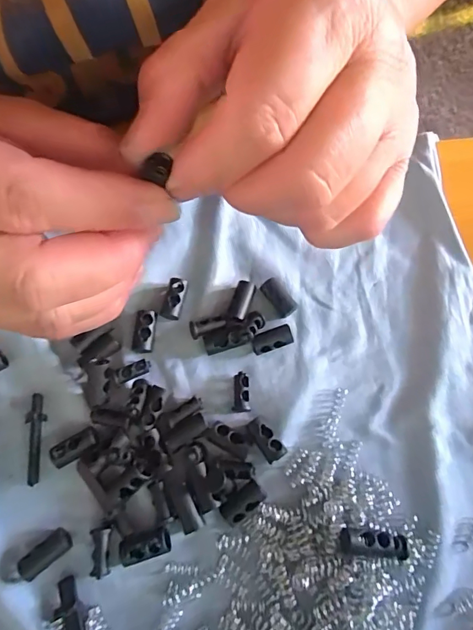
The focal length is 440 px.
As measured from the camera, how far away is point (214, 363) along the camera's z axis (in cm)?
19.6

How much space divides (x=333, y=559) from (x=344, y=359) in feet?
0.255

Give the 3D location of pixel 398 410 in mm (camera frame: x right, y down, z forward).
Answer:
(70, 41, 190)

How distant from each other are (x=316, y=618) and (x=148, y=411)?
0.097 meters

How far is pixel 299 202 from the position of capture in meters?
0.118

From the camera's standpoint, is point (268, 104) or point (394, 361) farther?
point (394, 361)

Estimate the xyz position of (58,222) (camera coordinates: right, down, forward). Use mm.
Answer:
(-49, -26, 122)

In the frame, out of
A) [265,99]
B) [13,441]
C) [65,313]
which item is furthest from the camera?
[13,441]

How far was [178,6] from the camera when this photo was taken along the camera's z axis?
16.3 cm

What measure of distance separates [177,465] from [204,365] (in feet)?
0.138

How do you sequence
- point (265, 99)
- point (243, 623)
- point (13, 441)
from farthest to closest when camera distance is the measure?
point (13, 441)
point (243, 623)
point (265, 99)

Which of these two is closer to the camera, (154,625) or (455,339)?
(154,625)

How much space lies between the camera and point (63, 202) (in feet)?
0.393

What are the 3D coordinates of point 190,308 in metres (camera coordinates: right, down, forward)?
(-0.021, -0.003, 0.201)

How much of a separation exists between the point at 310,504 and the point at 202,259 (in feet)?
0.375

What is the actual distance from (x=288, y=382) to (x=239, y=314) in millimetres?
36

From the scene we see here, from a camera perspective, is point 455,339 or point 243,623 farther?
point 455,339

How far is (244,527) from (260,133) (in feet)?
0.471

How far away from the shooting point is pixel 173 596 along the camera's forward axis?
16.8cm

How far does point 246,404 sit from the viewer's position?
0.185 meters

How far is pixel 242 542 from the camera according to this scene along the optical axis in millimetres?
173

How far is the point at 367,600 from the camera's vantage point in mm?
162

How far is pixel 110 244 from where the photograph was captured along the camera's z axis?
133mm
